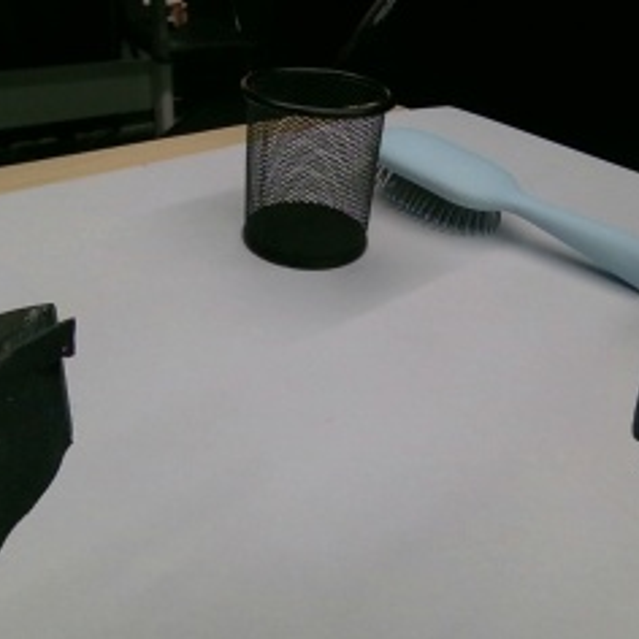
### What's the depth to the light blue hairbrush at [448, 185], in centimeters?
40

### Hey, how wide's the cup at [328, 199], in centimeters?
7

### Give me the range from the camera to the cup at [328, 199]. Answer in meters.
0.34

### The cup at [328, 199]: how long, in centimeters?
12

